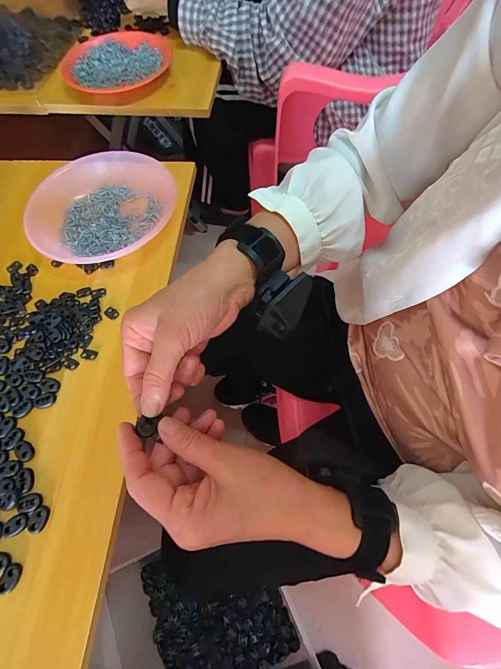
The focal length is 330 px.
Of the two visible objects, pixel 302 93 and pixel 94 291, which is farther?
pixel 302 93

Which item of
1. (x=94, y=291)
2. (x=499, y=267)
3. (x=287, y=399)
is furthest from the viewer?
(x=287, y=399)

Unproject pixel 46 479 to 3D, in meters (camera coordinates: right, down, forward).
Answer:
(-0.195, 0.138, 0.312)

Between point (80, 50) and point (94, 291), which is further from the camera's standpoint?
point (80, 50)

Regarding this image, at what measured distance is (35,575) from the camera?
10.99 inches

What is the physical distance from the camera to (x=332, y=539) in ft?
0.69

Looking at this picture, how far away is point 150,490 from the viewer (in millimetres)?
206

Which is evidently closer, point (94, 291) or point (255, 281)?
point (255, 281)

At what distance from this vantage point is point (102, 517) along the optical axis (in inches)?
11.79

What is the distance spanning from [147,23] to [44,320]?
2.182ft

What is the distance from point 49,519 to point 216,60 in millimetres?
753

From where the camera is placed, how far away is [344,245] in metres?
0.32

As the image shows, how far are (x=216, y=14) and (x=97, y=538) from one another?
31.84 inches

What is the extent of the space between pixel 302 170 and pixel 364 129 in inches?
2.58

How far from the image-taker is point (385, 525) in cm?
22.3

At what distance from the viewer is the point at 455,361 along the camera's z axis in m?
0.22

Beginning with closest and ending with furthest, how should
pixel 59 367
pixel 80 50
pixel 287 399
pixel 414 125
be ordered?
pixel 414 125 → pixel 59 367 → pixel 287 399 → pixel 80 50

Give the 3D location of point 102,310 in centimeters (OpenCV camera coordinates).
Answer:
(-17.5, -2.8, 38.8)

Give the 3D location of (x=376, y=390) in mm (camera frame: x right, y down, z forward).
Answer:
(127, 56, 328)

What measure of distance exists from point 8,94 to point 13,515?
0.70 meters

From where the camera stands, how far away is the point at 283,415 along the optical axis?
0.54m

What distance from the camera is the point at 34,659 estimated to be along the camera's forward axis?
0.25 m

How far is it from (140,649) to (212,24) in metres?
1.16
